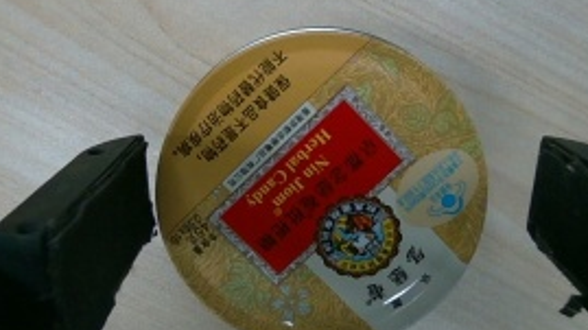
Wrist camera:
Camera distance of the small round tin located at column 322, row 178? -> Roughly 9.9 cm
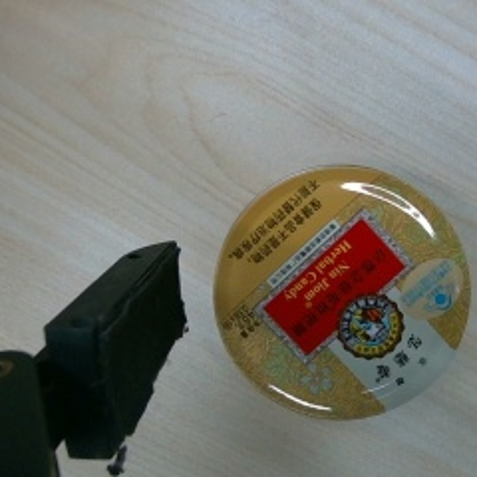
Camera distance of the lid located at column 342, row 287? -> Roughly 11.7 cm
